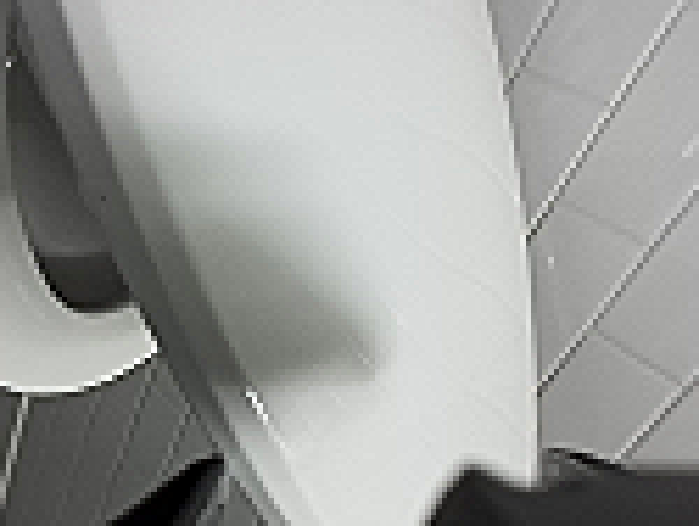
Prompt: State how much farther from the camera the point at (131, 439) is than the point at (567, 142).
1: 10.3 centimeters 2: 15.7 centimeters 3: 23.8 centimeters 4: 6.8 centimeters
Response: 3: 23.8 centimeters

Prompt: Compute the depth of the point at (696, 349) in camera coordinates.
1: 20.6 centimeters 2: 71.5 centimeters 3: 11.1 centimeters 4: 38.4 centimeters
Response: 4: 38.4 centimeters

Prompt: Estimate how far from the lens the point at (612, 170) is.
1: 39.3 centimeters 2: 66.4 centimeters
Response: 1: 39.3 centimeters

